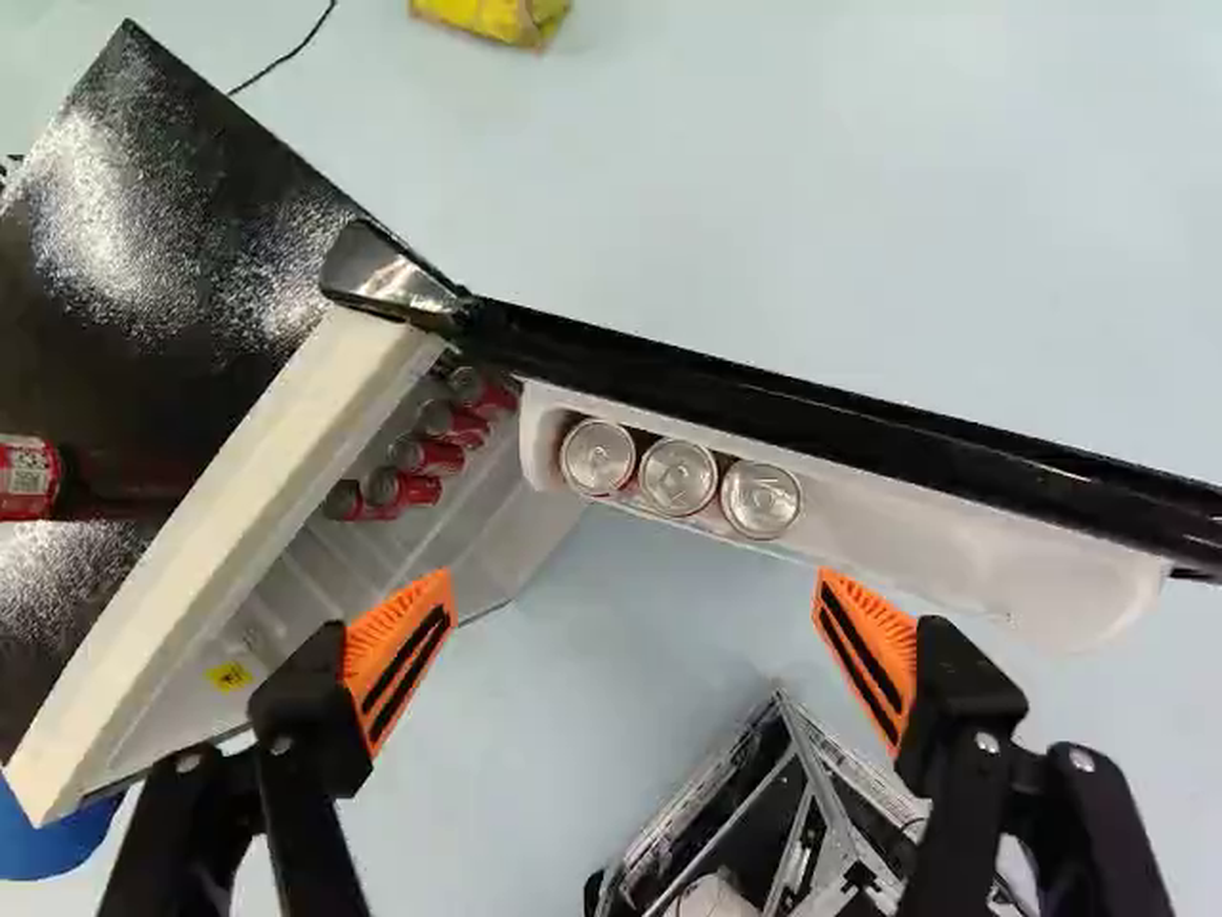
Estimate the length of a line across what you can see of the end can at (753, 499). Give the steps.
Physical size: about 5.4 cm
Edge pixels: (720, 488), (798, 514)
Apparent size = sqrt((798 - 720)^2 + (514 - 488)^2) = 82 px
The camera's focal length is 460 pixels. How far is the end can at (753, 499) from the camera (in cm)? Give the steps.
Depth = focal length * physical size / apparent size = 460 * 5.4 / 82 = 30.3 cm
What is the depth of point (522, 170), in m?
1.159
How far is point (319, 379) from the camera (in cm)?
27.2
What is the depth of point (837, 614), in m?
0.161
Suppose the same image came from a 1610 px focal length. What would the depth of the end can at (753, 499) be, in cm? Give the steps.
Depth = focal length * physical size / apparent size = 1610 * 5.4 / 82 = 106.0 cm
